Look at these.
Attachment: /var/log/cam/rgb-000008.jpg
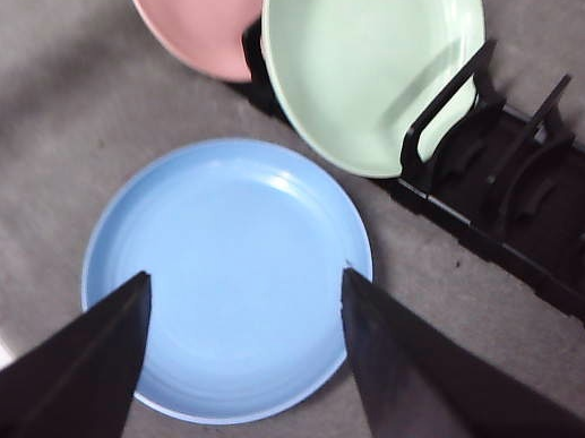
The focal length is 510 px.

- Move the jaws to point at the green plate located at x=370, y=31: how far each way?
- Right by 0.095 metres, then up by 0.027 metres
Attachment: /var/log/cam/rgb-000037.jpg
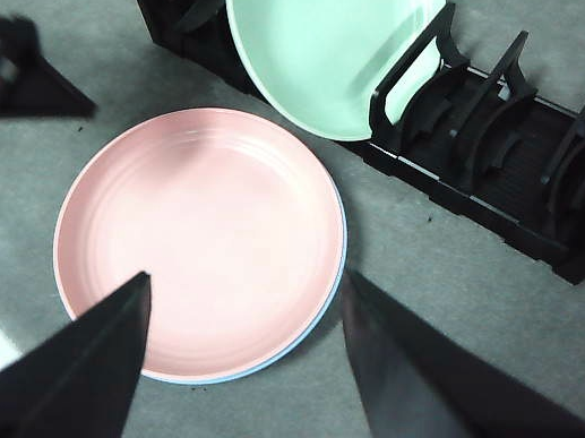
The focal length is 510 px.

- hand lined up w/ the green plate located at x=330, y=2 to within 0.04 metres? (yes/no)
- No
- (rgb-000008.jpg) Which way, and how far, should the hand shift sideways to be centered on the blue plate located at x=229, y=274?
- Left by 0.011 metres
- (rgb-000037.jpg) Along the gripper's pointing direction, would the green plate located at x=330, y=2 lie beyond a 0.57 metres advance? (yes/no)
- No
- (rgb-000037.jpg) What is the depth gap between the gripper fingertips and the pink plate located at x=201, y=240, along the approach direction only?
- 0.231 metres
